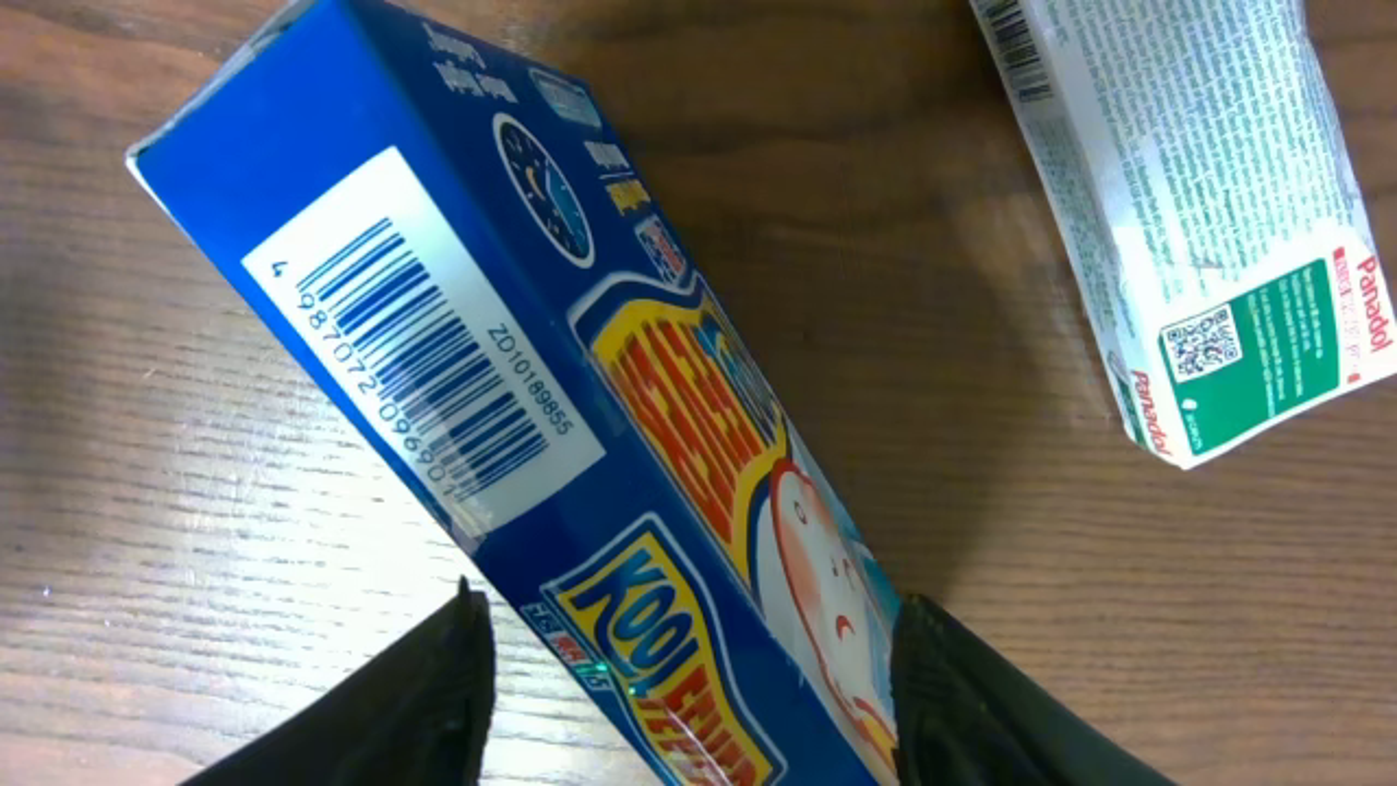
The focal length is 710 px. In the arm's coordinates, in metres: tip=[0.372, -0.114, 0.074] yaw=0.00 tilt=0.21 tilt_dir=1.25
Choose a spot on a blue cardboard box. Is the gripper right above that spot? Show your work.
Blue cardboard box: at (389, 171)
Where the gripper would land: (690, 650)
Error right in the picture ~ -0.028 m
Error up in the picture ~ 0.059 m
Picture right, in the arm's axes = (cos(yaw), sin(yaw)) = (cos(0.00), sin(0.00)) = (1.000, 0.000)
Picture up, in the arm's axes = (-sin(yaw), cos(yaw)) = (0.000, 1.000)
Move = error right * picture right + error up * picture up = -0.028 * (1.000, 0.000) + 0.059 * (0.000, 1.000) = (-0.028, 0.059) m
Goal = tip + move = (0.372, -0.114) + (-0.028, 0.059) = (0.344, -0.055) m
Length of the move = sqrt((-0.028)**2 + 0.059**2) = 0.065 m
Lined up (within 0.02 m)? 0.065 >= 0.02, so no
